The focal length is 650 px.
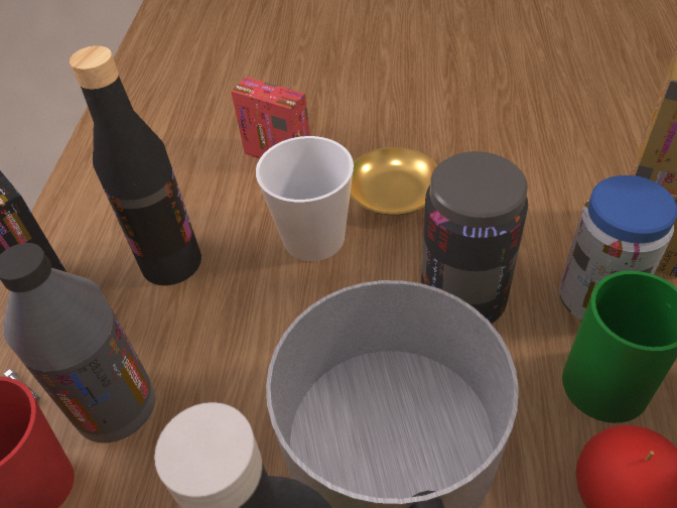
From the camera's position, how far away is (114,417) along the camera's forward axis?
50.7cm

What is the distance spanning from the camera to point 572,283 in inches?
21.87

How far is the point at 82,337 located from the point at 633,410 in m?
0.41

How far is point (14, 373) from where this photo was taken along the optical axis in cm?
57.1

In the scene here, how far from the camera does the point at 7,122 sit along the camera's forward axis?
2105 millimetres

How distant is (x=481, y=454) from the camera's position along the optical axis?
499 mm

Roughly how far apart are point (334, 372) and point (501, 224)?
0.19 m

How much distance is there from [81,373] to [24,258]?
9.3cm

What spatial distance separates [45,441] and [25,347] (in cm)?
7.2

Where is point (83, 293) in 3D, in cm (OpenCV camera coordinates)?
(-17.2, 2.7, 44.4)

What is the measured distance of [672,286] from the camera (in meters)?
0.47

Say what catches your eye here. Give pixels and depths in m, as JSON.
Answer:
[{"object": "bowl", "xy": [392, 180], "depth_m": 0.704}, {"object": "jar", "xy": [617, 236], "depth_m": 0.489}]

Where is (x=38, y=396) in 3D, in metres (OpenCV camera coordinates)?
(-0.252, 0.120, 0.555)

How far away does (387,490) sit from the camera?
486 mm

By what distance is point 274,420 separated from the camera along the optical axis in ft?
1.41
